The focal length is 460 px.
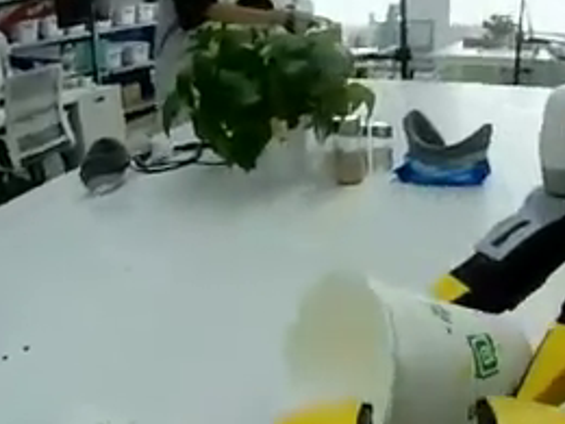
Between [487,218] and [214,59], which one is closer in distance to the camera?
[487,218]

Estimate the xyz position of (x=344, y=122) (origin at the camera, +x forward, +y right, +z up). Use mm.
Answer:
(836, 112, 164)

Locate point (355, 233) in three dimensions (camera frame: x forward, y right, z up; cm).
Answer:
(67.7, 10.7, -3.2)

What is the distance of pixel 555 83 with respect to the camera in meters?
2.87

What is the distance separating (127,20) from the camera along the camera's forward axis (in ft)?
16.55

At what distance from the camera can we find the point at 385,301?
0.446ft

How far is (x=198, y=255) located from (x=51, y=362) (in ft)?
0.91

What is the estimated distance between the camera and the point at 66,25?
3406mm

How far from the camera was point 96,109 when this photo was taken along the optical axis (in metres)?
3.00

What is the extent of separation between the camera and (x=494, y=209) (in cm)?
68.1

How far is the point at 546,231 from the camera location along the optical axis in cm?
22.0

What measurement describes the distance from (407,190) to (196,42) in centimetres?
50.8

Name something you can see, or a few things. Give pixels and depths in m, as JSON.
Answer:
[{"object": "long white table", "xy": [85, 296], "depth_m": 0.600}, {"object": "potted plant", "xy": [266, 90], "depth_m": 0.773}]

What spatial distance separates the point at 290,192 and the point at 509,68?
2901mm

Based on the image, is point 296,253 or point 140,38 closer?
point 296,253

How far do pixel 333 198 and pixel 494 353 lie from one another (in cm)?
66.2

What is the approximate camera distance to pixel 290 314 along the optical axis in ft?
1.70

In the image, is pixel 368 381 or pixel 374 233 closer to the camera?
pixel 368 381
